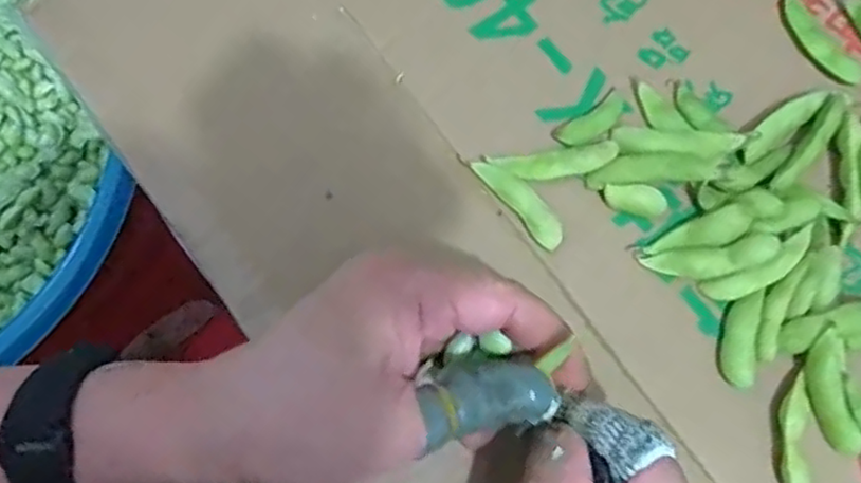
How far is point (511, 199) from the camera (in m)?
0.294
